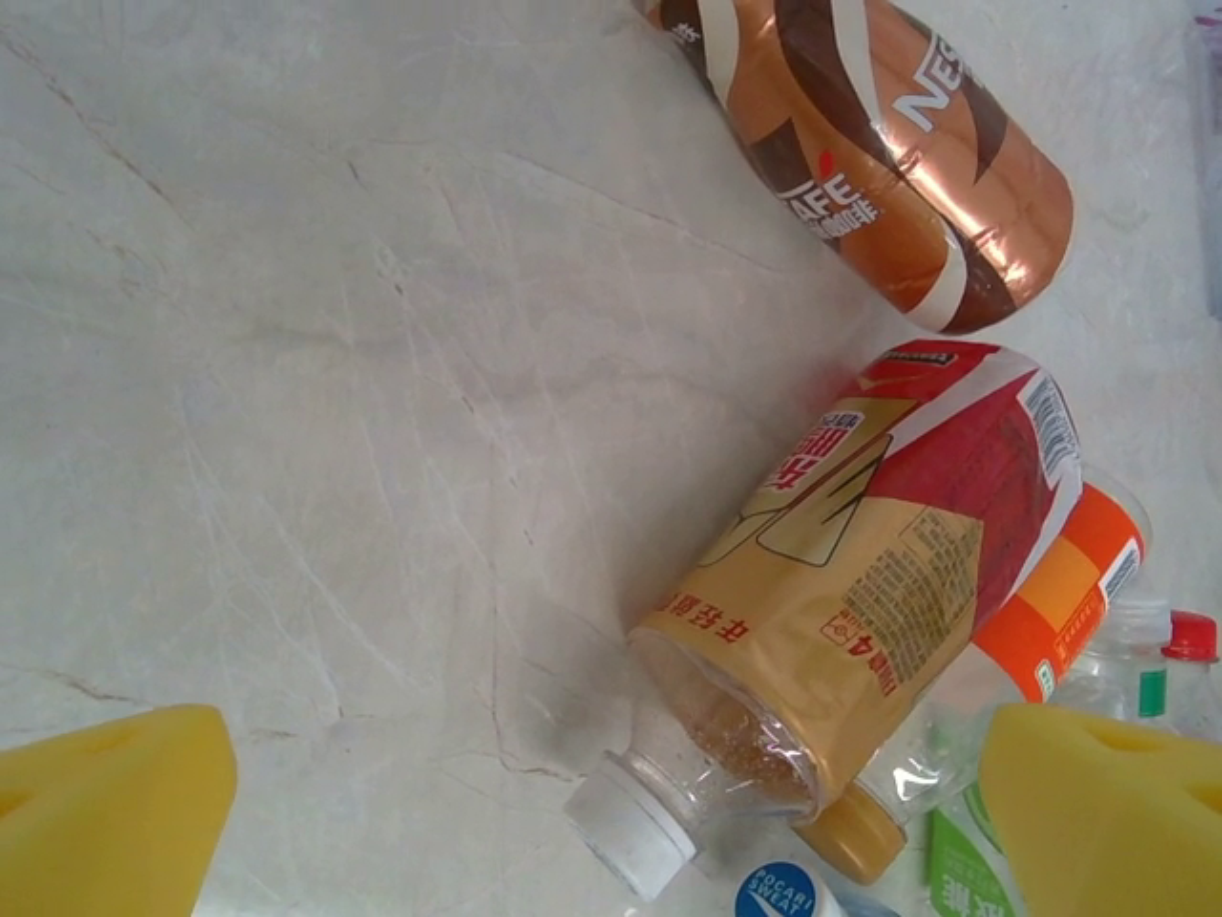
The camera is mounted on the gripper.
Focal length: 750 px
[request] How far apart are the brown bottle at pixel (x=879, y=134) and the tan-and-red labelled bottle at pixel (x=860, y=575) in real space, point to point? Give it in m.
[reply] 0.113 m
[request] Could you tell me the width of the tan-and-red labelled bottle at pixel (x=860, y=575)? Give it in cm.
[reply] 6.6 cm
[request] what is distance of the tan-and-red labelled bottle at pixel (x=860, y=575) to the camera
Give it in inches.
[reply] 7.2 in
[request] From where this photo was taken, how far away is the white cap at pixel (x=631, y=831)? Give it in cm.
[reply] 16.8 cm
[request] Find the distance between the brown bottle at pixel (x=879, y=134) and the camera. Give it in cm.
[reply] 19.3 cm
